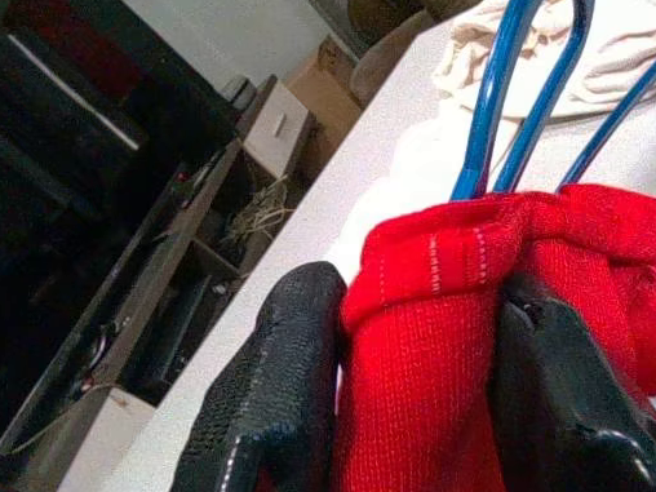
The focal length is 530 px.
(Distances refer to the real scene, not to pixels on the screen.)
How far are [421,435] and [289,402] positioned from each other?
0.02m

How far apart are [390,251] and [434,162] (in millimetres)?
446

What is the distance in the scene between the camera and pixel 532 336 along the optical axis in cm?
6.7

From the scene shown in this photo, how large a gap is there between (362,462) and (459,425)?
0.046 ft

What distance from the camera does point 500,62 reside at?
93mm

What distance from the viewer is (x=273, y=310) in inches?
2.99

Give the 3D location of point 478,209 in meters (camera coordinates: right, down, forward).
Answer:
(0.023, -0.005, 0.078)

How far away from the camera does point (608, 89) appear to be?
0.38 m

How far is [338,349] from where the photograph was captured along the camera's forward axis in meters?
0.08

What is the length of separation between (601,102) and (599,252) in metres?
0.34

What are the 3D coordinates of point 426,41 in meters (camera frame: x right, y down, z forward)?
(0.154, -0.316, 0.810)

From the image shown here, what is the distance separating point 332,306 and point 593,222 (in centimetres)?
5.8

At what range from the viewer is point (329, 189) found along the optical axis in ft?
2.37

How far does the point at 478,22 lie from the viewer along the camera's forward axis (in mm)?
492

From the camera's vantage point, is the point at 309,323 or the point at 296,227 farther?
the point at 296,227

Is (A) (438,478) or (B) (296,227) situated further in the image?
(B) (296,227)

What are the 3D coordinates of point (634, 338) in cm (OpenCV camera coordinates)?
(7.1, 2.2, 11.7)

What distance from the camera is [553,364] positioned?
62 mm

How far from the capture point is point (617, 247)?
10.8 centimetres
